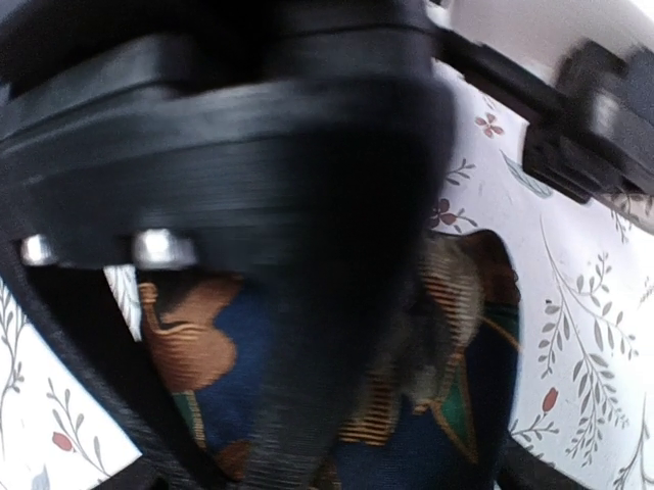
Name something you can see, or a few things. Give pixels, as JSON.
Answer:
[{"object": "tie", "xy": [450, 408]}]

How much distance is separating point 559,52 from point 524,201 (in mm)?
112

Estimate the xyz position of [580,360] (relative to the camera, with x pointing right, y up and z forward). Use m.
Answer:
(0.099, -0.046, 0.106)

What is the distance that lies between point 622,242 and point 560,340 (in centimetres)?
6.1

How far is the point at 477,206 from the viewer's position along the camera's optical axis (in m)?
0.121

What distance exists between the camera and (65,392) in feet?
0.315

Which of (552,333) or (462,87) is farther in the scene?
(462,87)

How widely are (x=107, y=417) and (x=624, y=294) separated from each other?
21.3cm

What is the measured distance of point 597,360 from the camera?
0.349ft

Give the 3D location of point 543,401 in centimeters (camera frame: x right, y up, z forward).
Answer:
(7.9, -5.9, 10.2)

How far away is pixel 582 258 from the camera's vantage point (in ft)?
0.385

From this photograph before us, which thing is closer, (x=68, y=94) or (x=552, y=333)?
(x=68, y=94)

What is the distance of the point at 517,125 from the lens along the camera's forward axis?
13.2 cm

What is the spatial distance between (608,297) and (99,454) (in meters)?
0.209

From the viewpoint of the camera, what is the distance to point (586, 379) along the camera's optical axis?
10.4cm

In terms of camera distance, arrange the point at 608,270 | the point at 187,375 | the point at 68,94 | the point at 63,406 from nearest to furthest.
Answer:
the point at 68,94 → the point at 187,375 → the point at 63,406 → the point at 608,270

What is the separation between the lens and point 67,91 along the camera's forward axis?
0.027 metres

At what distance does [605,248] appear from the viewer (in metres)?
0.119
